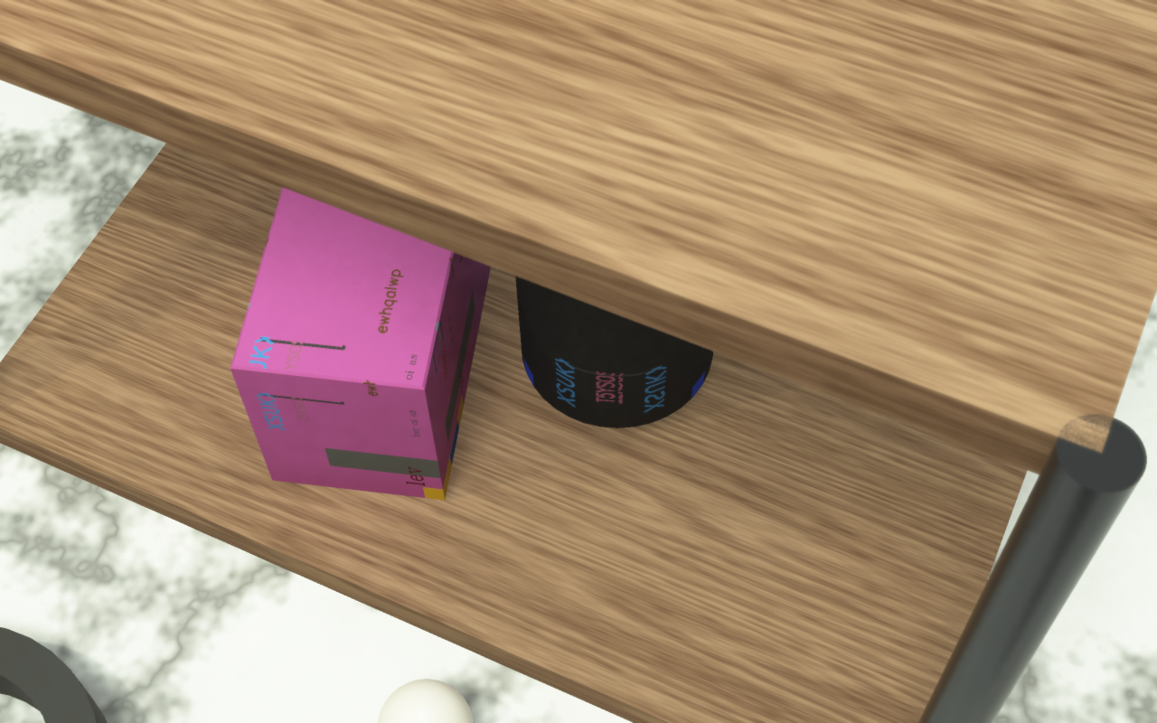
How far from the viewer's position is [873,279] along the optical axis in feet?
1.04

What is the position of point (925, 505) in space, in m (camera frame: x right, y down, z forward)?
(0.118, 0.049, 0.558)

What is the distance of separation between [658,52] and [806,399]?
0.25 meters

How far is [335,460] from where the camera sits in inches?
21.48

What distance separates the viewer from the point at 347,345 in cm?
50.4

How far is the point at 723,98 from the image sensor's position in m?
0.34

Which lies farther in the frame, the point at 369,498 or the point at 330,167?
the point at 369,498

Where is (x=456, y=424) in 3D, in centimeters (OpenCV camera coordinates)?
(-4.2, 2.2, 56.7)

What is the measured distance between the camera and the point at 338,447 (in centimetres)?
53.7

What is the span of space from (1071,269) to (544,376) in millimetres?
266

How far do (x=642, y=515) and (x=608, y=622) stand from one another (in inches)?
1.60

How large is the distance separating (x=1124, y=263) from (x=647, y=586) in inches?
10.13

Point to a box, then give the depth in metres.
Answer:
(357,352), 0.503 metres

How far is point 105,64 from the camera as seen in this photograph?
1.147ft

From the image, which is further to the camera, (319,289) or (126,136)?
(126,136)

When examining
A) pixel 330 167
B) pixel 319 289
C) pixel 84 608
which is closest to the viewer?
pixel 330 167

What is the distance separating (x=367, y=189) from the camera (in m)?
0.34

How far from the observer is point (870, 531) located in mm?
553
